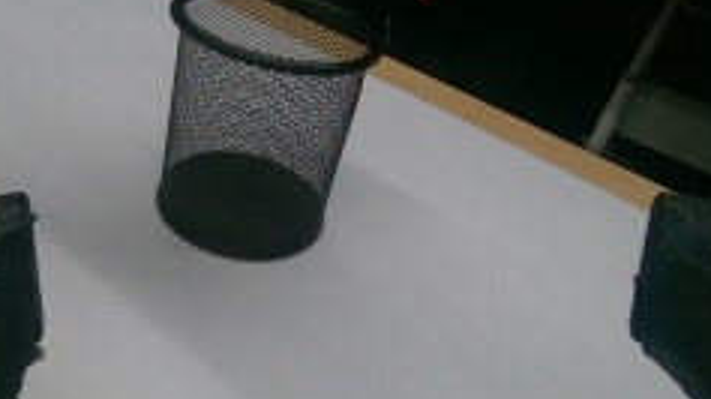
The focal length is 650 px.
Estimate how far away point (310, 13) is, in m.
0.304
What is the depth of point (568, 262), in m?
0.345
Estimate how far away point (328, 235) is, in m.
0.322
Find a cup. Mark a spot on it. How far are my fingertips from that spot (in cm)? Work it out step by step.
Where the fingertips would meet: at (332, 212), depth ≈ 11.2 cm
Cup: at (247, 151), depth ≈ 26.6 cm
Forward = object depth - fingertip depth = 26.6 - 11.2 = 15.4 cm
Right of the fingertips ≈ -2.2 cm
Down from the fingertips ≈ -1.6 cm
Distance = √(forward² + right² + down²) = √(15.4² + (-2.2)² + (-1.6)²) = 15.6 cm
